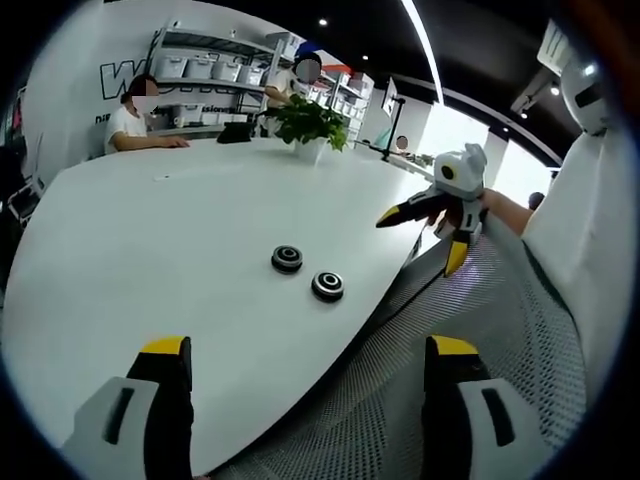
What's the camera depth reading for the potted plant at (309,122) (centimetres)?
82.0
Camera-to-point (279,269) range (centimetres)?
28.5
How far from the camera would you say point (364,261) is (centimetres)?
36.2
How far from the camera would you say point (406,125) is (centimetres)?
431.1
